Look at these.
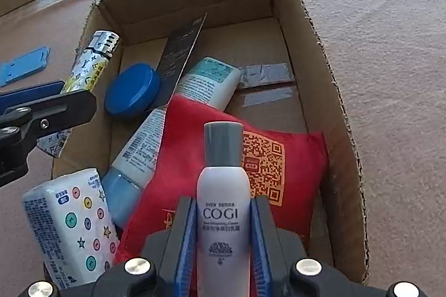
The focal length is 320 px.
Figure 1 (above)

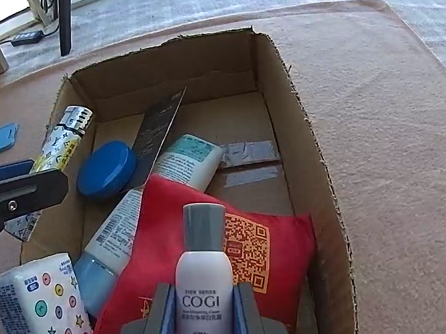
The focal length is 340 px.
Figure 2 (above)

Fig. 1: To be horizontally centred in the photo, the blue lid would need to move right.
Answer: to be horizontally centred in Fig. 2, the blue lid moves right.
